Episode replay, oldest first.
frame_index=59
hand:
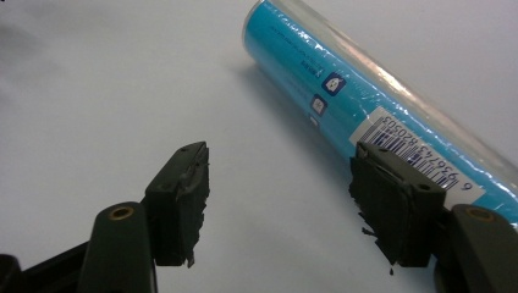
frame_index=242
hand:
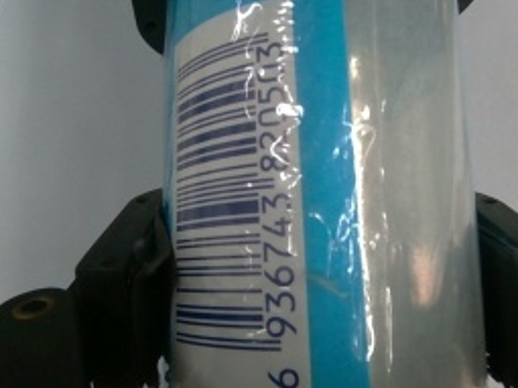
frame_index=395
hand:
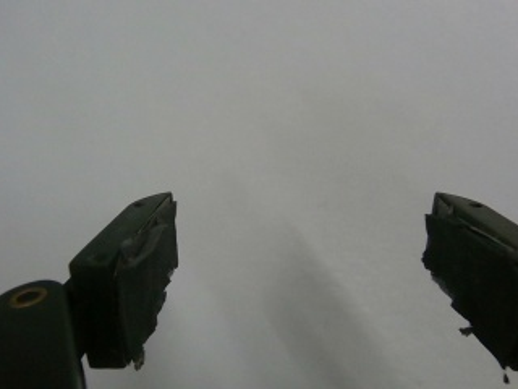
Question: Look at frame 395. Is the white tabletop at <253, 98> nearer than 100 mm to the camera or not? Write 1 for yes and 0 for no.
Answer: 0

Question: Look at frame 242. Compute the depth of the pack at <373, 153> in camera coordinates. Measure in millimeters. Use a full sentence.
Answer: Relative to the camera, the pack at <373, 153> sits at a depth of 66 mm.

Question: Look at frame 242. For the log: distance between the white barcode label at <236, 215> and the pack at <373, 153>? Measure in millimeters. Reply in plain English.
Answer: Straight-line distance, the white barcode label at <236, 215> to the pack at <373, 153>: 23 mm.

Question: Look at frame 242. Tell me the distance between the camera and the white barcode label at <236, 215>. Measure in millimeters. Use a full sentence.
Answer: The distance between the lens and the white barcode label at <236, 215> is 69 mm.

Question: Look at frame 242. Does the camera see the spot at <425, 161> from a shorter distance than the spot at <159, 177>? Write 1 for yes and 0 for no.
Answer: 1

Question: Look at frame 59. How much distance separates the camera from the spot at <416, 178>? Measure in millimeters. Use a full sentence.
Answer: The spot at <416, 178> is at a depth of 73 mm.

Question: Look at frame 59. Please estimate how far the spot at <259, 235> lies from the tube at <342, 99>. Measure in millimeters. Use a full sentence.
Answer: From the spot at <259, 235> to the tube at <342, 99> it is 97 mm.

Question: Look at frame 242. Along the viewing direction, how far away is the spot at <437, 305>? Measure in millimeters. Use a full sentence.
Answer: By my estimate, the spot at <437, 305> is 66 mm from the camera.

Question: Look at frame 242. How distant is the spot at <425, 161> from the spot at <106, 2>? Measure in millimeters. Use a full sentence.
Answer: The 3D distance between the spot at <106, 2> and the spot at <425, 161> comes to 175 mm.

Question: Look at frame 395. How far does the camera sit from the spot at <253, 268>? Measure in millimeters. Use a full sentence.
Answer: Looking through the camera, the spot at <253, 268> is about 151 mm away.

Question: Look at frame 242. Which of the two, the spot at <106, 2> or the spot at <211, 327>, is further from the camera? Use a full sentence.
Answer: Checking the spot at <106, 2> against the spot at <211, 327>, the farther from the camera turns out to be the spot at <106, 2>.

